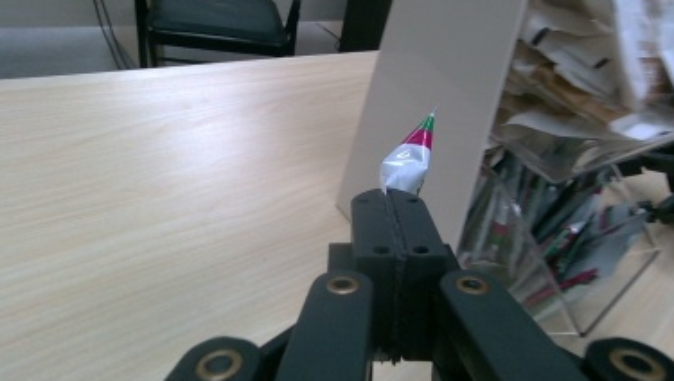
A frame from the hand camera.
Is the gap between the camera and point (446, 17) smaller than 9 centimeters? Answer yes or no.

no

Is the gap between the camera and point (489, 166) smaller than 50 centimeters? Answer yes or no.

yes

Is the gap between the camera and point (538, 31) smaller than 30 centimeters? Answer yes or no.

yes

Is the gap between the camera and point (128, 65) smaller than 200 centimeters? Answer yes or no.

yes

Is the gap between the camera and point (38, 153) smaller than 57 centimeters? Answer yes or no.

yes

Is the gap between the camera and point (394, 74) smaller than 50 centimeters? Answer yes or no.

yes

